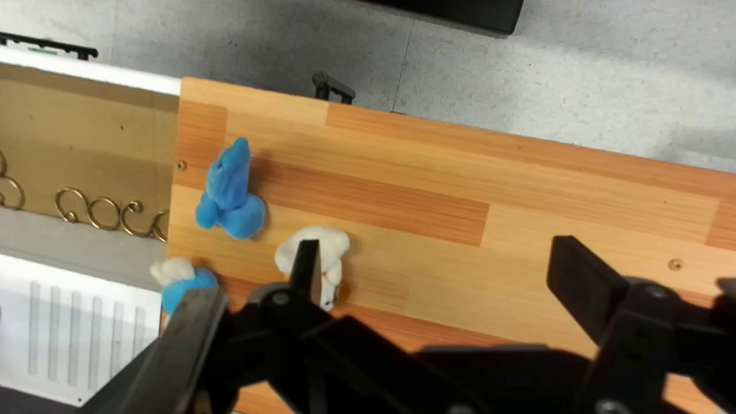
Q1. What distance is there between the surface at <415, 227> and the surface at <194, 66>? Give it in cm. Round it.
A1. 78 centimetres

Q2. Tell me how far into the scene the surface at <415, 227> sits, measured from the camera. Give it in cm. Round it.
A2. 30 centimetres

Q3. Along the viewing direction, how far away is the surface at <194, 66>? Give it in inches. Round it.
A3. 35 inches

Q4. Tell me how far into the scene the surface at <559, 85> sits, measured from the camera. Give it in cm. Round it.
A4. 80 centimetres

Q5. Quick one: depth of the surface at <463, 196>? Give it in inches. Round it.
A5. 11 inches

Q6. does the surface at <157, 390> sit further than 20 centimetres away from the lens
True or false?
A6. false

